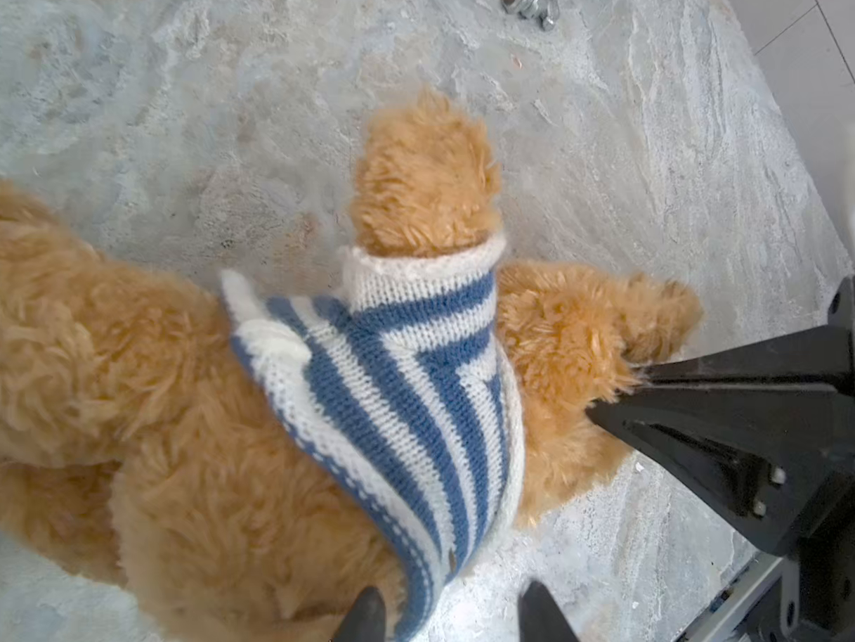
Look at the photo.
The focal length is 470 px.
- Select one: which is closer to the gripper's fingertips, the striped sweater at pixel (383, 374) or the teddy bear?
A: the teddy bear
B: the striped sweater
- B: the striped sweater
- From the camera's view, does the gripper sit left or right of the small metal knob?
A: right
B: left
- B: left
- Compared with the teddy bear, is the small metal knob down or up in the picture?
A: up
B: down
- A: up
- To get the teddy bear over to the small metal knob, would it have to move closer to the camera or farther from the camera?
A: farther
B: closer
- A: farther
